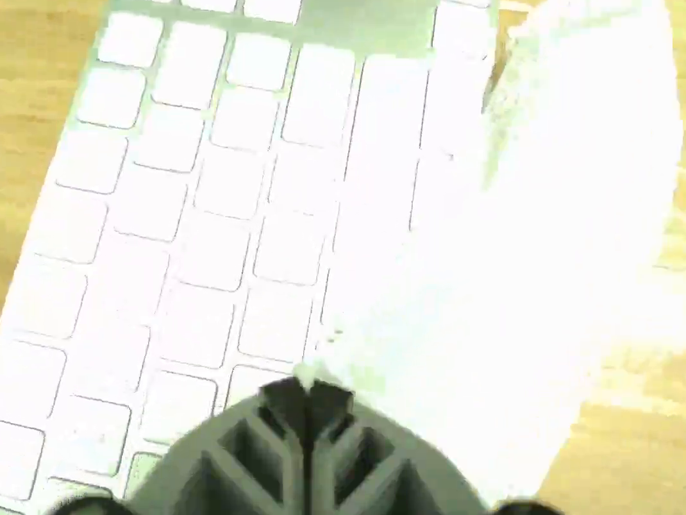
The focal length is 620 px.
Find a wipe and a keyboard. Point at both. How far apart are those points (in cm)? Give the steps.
Wipe: at (481, 332), depth ≈ 15.1 cm
Keyboard: at (282, 84), depth ≈ 17.3 cm
Gap across the image ≈ 8.2 cm
Depth gap = 17.3 - 15.1 = 2.2 cm
Straight-line distance = √(gap across the image² + depth gap²) = √(8.2² + 2.2²) = 8.5 cm
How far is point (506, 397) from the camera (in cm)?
14.8
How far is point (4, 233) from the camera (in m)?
0.165
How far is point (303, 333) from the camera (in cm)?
15.2
